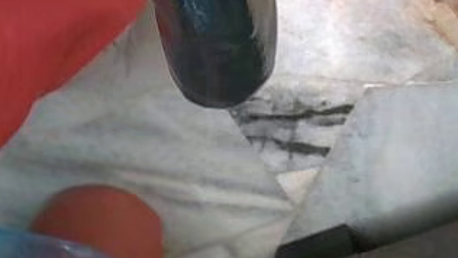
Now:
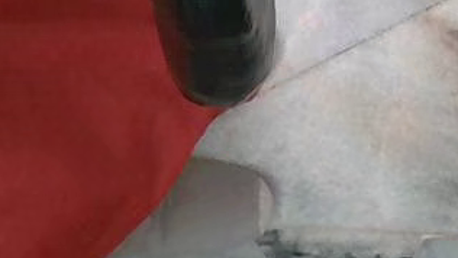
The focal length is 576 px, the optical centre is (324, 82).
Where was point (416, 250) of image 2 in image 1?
[358, 97]
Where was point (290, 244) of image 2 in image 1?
hidden
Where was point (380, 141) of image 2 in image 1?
out of view
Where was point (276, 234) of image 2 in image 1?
hidden
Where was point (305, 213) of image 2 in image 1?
hidden
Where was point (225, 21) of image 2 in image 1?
on the gripper
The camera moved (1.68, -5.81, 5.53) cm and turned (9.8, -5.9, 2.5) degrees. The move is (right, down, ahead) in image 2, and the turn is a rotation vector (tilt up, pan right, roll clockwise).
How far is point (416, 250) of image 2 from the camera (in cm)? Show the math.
In image 1: (358, 97)
Lens distortion: small
Corrected for the turn = (358, 97) rotated by (-9.8, 5.9, -2.5) degrees = (422, 195)
Parallax in y = 195 - 250 = -55 px
Pixels from centre = 195 - 82 = 113 px
Depth = (focal length * move down - pixels from centre * move ahead) / parallax = (576 * (-5.81) - 113 * 5.53) / (-55) = (-3346.56 - 624.89) / (-55) = -3971.45 / (-55) = 72.2 cm
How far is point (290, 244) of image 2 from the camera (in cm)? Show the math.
In image 1: hidden, so can't triangulate
Estimated depth ≈ 71.5 cm
